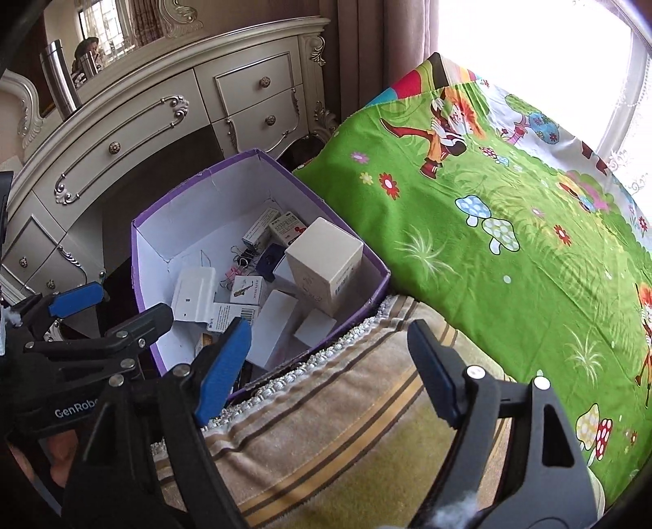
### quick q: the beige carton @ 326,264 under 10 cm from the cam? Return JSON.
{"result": false}

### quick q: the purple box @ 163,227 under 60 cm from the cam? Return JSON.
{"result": true}

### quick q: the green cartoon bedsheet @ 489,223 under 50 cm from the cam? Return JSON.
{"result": true}

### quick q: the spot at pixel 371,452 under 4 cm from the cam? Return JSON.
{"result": false}

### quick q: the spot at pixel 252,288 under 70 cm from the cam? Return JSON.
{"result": true}

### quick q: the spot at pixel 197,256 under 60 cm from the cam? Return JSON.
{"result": true}

